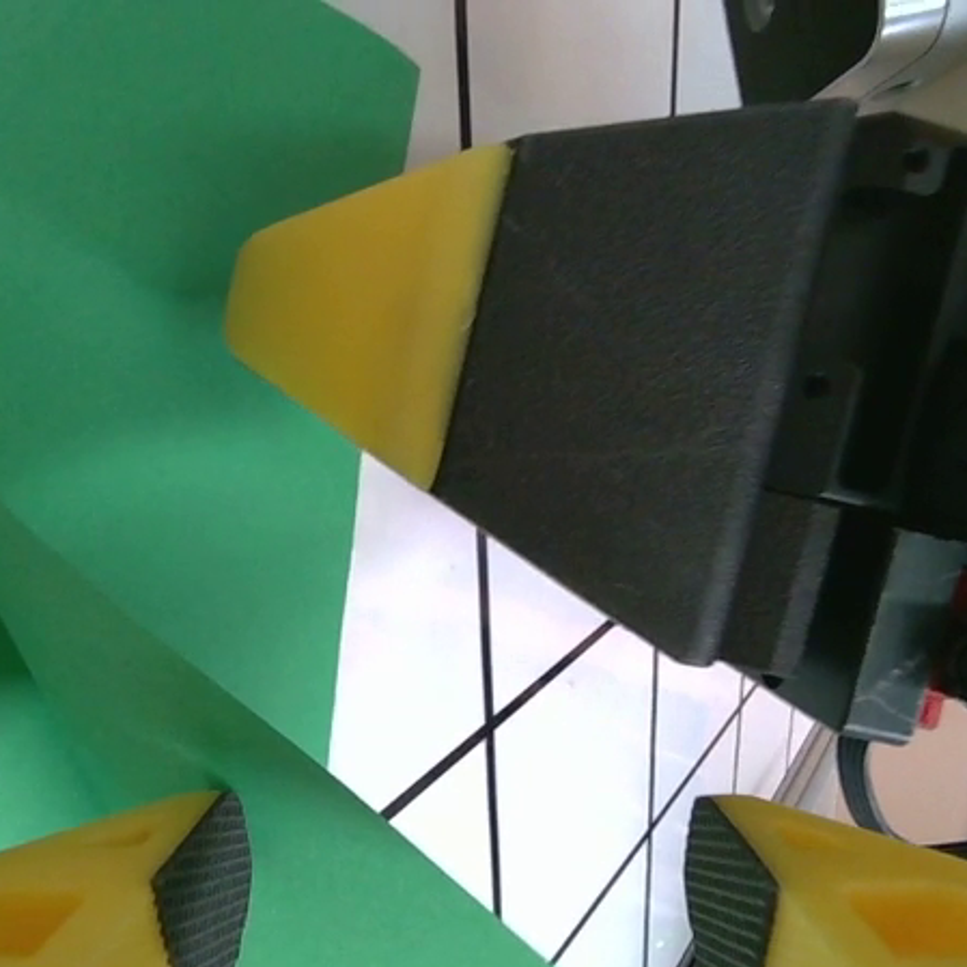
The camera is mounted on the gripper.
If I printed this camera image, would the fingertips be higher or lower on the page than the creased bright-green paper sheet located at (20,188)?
Lower
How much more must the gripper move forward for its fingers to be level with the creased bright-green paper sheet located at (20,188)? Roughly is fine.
4 cm
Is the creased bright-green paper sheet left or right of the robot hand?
Left
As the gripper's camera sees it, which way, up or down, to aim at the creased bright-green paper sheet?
Up
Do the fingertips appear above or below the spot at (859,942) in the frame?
Above
